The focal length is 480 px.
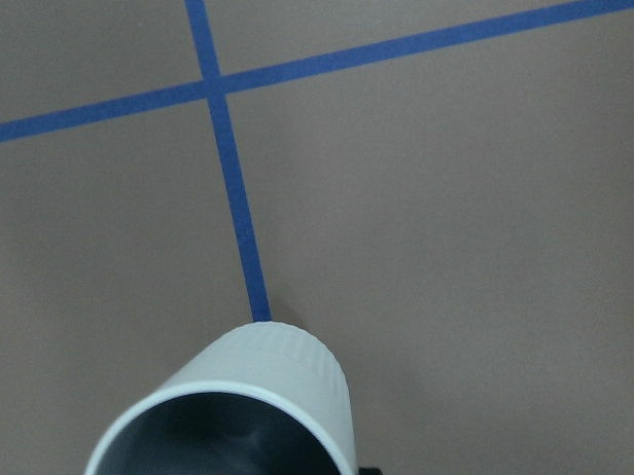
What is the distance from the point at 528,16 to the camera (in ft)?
0.835

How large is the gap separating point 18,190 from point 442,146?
229 millimetres

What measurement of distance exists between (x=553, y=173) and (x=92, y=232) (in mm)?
250

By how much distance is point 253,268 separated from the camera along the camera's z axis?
0.256m

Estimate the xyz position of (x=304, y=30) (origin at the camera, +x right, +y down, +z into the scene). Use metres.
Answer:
(-0.007, -0.111, 0.254)

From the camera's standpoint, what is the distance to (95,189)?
255 millimetres

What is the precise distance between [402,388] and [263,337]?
110 millimetres

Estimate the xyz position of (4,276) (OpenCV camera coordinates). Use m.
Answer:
(-0.169, 0.021, 0.255)

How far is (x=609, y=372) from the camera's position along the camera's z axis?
25.7 centimetres

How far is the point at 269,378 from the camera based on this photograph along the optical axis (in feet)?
0.466

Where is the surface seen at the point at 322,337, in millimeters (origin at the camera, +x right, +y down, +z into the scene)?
(3, 54, 257)

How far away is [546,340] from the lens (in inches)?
10.13

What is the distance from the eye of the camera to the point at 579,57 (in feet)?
0.837

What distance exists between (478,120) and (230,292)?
0.162 m

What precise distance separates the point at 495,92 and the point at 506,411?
172mm

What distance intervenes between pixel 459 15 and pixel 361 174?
0.099 m

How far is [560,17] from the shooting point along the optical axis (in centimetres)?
25.5

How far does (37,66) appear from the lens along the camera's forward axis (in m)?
0.254
